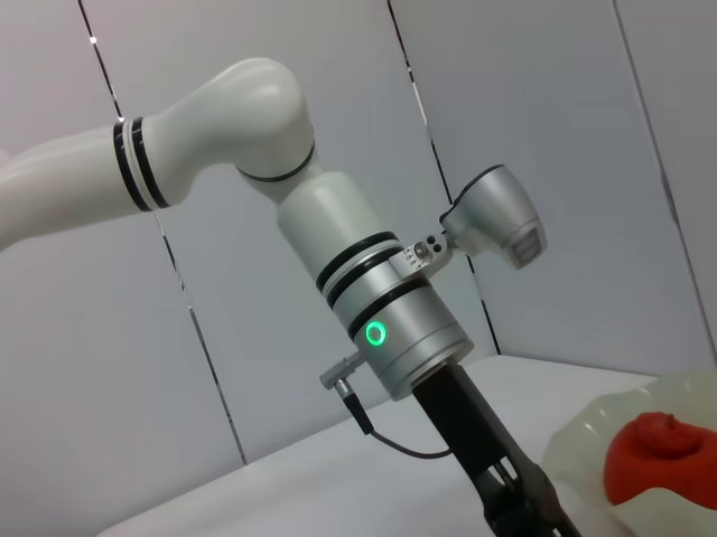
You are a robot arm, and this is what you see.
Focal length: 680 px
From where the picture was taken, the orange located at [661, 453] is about 45.8 cm away.
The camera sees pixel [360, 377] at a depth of 95.8 cm.
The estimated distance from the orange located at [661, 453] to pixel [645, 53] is 34.6 cm.
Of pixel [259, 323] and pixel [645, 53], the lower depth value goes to pixel [645, 53].
